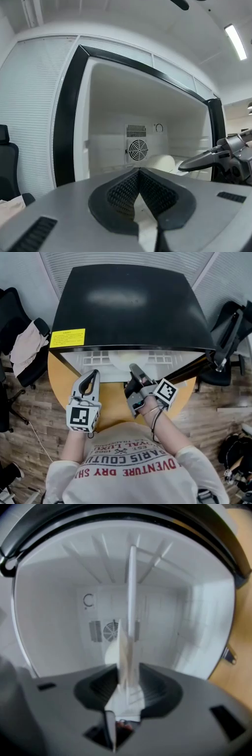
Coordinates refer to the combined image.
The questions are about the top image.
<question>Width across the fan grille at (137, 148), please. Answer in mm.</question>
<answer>In reality, the fan grille at (137, 148) is 80 mm wide.</answer>
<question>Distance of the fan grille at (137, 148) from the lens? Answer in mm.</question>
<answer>Relative to the camera, the fan grille at (137, 148) sits at a depth of 325 mm.</answer>
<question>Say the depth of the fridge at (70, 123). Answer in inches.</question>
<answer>The fridge at (70, 123) sits 2.9 in from the camera.</answer>
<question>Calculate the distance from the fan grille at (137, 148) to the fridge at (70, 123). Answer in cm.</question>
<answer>From the fan grille at (137, 148) to the fridge at (70, 123) it is 27.4 cm.</answer>
